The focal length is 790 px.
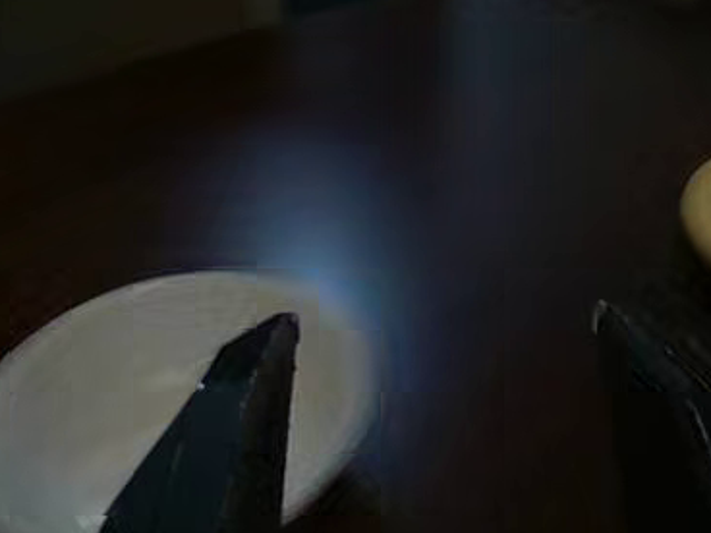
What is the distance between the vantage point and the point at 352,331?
325mm

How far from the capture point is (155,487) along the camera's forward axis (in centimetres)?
7.7

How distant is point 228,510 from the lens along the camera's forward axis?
75 millimetres

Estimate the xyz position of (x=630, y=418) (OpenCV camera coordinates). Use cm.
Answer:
(3.2, 1.8, 9.2)

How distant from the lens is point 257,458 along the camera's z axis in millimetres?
87

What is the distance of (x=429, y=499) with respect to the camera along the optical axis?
29.1 centimetres

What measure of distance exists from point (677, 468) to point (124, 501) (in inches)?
2.16

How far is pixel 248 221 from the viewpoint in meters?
0.45

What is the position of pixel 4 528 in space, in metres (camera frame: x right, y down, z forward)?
(-0.112, 0.084, 0.257)

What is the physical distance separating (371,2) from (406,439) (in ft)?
1.93

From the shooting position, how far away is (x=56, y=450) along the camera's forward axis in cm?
29.3

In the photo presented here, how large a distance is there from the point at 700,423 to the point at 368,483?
0.23 meters

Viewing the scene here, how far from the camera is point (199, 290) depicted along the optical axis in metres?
0.35

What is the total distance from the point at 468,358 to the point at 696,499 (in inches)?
10.93

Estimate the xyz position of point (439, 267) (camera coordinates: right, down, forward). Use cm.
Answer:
(4.4, 0.0, 40.8)

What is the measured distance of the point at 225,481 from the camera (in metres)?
0.08
